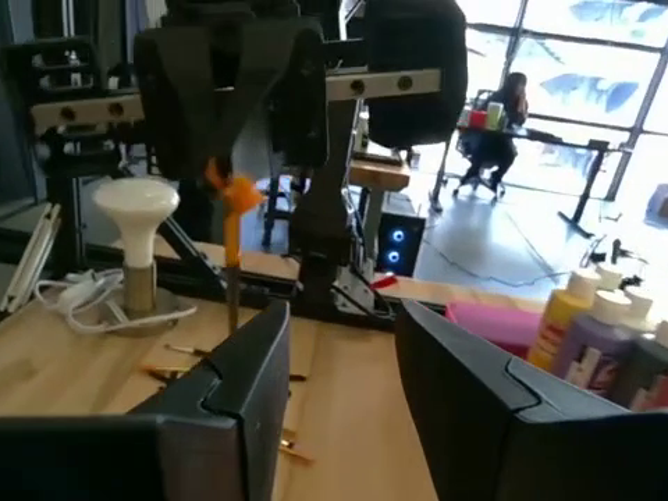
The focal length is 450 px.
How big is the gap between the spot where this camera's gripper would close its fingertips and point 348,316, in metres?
0.523

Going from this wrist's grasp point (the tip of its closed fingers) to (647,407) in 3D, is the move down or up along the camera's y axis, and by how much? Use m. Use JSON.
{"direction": "down", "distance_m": 0.120}

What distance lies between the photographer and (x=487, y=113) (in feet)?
12.493

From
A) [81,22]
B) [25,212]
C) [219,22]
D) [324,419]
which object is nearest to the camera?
[219,22]

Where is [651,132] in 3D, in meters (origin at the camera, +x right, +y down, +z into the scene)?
(2.658, -0.985, 3.896)

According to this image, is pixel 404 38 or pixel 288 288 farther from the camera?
pixel 288 288

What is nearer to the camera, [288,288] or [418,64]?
[418,64]

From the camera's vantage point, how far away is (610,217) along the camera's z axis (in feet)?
13.026

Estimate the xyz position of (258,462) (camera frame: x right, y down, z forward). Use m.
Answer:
(-0.012, 0.034, 0.072)

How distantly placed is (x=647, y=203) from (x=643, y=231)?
296mm

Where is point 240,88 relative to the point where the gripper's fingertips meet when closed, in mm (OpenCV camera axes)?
(-35, -70, 35)

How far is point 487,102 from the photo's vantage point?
3815 millimetres

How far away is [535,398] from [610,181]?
15.582 feet

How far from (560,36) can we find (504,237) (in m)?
1.777

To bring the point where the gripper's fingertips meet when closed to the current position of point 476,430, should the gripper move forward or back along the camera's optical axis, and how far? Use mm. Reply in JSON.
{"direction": "back", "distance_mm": 40}

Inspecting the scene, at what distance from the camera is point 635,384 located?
0.420 meters

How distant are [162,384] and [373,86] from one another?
1.311 feet

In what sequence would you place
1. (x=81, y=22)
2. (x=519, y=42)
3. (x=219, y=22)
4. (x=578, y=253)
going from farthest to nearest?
(x=519, y=42) → (x=578, y=253) → (x=81, y=22) → (x=219, y=22)

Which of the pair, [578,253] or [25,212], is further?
[578,253]

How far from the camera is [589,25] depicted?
3.794 m

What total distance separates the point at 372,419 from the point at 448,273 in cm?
250.2

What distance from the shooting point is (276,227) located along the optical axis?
3.052 metres

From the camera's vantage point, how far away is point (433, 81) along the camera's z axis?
19.1 cm

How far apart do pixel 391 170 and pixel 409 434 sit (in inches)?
47.59

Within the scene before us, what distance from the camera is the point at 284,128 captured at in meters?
0.179

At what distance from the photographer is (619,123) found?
12.944 ft

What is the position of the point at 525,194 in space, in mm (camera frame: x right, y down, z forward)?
(1760, -521, 4267)
